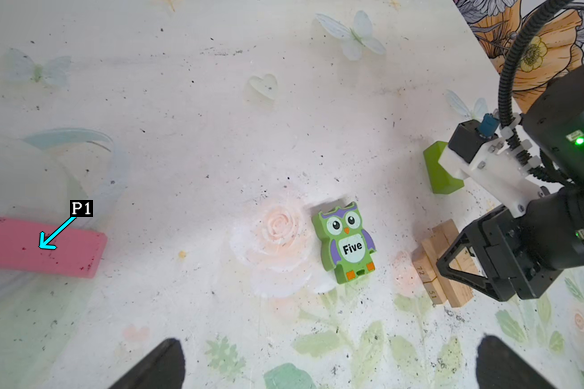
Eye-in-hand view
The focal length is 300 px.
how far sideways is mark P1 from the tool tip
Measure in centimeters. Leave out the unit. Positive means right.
-19.2
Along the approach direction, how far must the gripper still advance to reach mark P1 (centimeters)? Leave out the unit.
10.4
